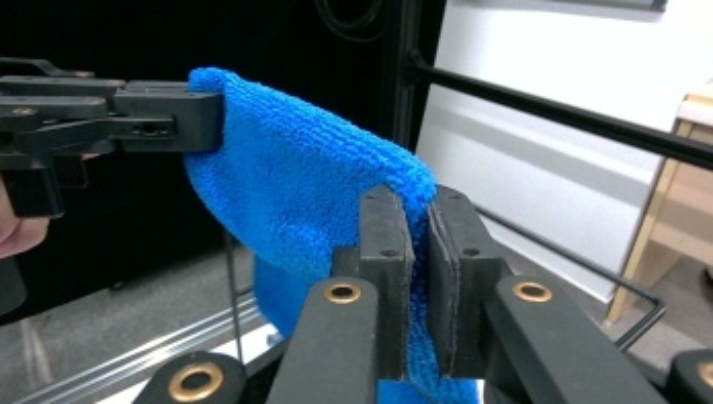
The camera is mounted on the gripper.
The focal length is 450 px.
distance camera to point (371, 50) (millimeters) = 1480
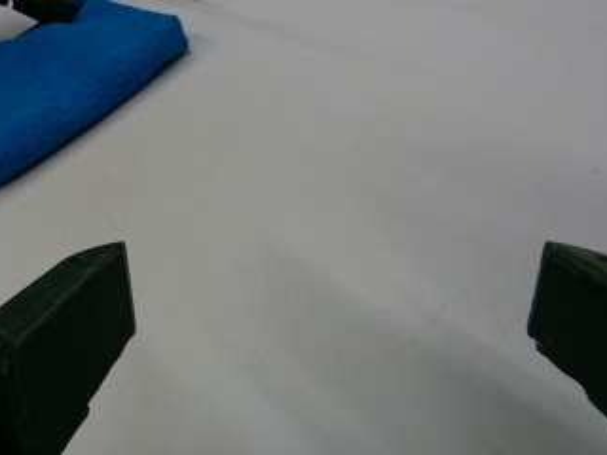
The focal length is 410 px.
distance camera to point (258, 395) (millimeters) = 128
